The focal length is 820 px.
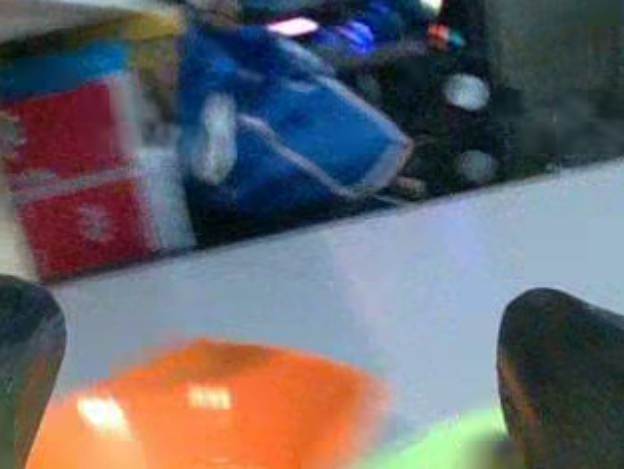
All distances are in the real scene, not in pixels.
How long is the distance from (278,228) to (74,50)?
0.313m

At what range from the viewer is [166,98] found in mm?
957

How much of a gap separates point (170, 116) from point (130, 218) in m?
0.154

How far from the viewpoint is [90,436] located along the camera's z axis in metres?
0.434

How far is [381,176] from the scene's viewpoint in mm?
1000

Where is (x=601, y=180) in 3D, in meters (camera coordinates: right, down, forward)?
(0.298, -0.056, 0.887)

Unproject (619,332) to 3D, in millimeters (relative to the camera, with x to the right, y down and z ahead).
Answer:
(30, 10, 84)

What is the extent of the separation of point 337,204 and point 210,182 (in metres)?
0.162

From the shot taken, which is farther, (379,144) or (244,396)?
(379,144)

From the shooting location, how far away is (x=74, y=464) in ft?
1.369

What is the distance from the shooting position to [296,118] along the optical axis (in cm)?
97.5

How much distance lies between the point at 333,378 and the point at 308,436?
0.032 metres

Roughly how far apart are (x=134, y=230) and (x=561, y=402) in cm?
84.1

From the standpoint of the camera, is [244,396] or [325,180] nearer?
[244,396]

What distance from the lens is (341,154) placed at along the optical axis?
0.985 m

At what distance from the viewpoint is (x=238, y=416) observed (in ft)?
1.476

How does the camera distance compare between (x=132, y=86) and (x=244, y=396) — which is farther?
(x=132, y=86)

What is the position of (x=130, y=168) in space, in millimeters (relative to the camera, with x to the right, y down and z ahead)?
(-201, -74, 890)

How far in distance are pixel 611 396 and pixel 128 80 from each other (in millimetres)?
875

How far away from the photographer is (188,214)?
94.7 centimetres

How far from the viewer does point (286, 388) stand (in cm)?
44.3
